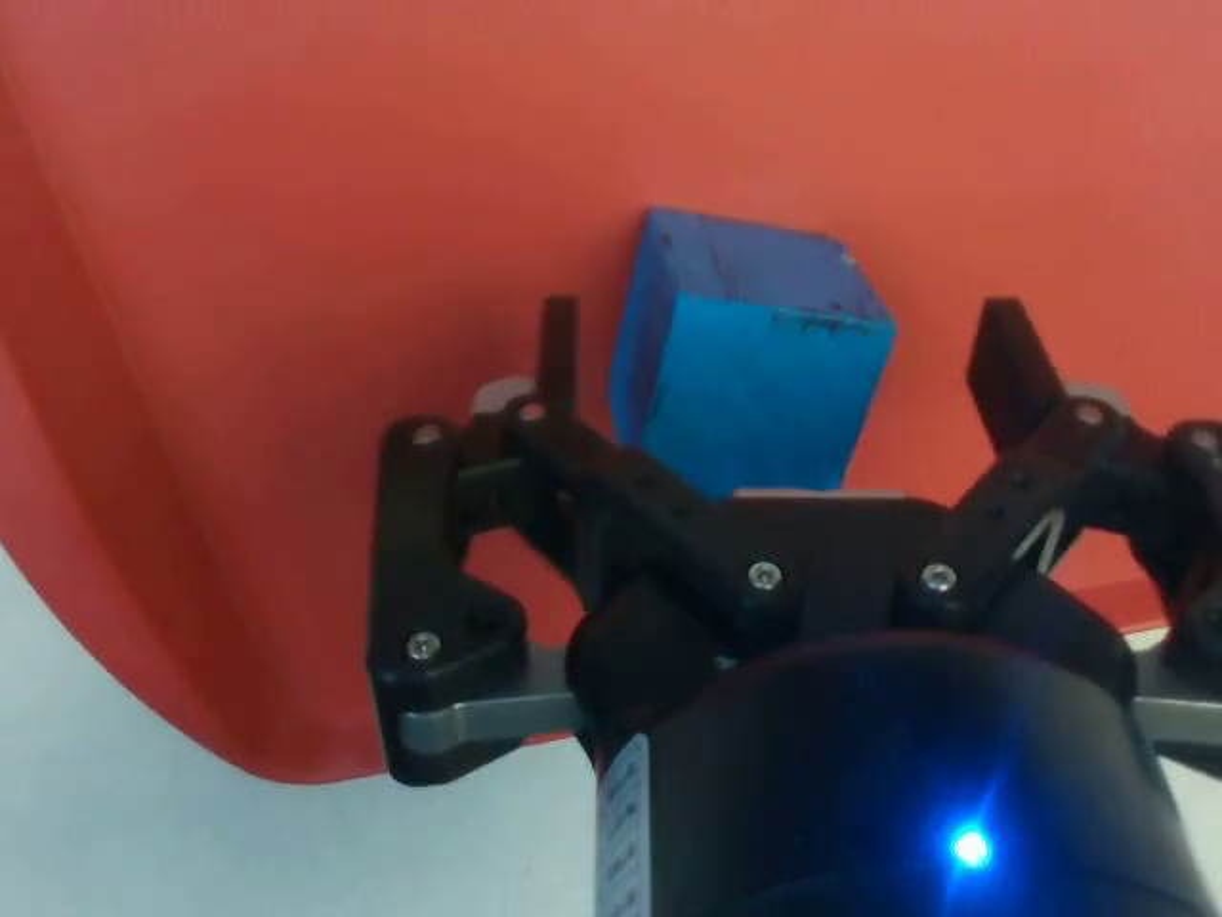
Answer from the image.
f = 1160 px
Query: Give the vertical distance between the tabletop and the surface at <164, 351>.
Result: approx. 0.0 inches
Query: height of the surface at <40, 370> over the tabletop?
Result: approx. 1.0 inches
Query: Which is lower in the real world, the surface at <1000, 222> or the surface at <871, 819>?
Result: the surface at <1000, 222>
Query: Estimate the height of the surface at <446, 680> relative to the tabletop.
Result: approx. 6.3 inches
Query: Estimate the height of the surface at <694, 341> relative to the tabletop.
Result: approx. 2.2 inches
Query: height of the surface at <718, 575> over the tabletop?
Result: approx. 6.3 inches
